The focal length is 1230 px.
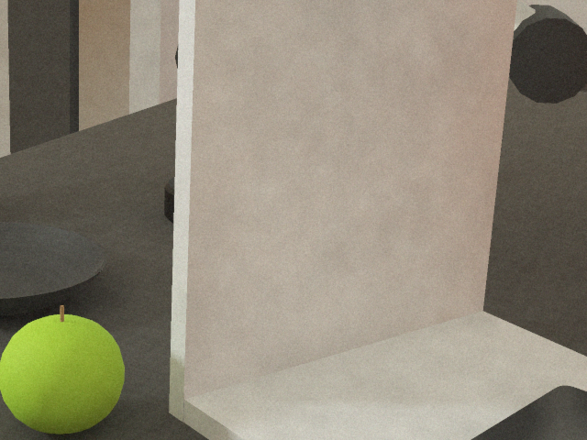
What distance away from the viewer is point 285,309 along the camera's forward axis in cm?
83.2

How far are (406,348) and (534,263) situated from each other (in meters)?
0.283

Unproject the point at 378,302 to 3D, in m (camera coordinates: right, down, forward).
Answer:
(0.061, 0.060, 0.890)

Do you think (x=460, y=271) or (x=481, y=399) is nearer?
(x=481, y=399)

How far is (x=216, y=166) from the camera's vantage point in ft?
2.494

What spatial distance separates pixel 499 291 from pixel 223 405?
1.163 feet

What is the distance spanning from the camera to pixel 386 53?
826 mm

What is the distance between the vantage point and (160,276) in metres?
1.050

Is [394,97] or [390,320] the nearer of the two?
[394,97]

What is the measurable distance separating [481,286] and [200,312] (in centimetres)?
27.2

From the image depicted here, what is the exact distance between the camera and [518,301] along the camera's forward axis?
1.040m

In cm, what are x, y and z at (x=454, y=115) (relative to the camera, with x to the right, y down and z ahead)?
(11.6, -7.5, 88.7)

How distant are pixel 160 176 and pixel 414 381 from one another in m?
0.568

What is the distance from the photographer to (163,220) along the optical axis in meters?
1.194

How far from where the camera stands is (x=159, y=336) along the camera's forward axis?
0.929 metres

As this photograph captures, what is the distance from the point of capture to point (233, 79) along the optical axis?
75.0 centimetres

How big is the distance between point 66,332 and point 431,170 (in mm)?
292

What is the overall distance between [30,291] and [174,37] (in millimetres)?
2217

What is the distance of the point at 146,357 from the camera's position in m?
0.892

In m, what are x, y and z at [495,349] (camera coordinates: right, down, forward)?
(0.148, 0.095, 0.900)

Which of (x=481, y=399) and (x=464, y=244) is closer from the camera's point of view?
(x=481, y=399)
